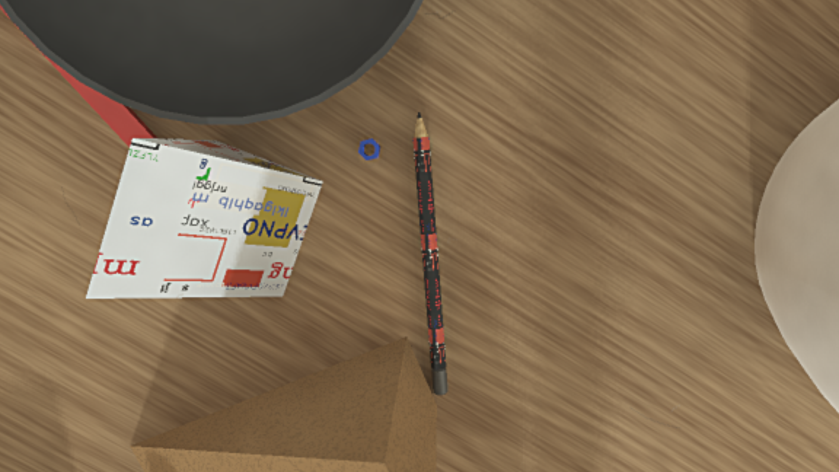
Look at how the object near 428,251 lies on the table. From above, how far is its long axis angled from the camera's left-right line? Around 86°.
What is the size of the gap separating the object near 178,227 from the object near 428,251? Around 5 cm.
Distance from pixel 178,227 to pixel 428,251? Around 11 cm.
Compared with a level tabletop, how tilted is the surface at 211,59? Around 35°.
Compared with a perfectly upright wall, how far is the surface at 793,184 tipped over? Around 16°.
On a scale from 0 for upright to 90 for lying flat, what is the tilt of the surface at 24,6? Around 19°.
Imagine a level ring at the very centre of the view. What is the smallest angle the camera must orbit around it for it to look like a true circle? Around 9°.
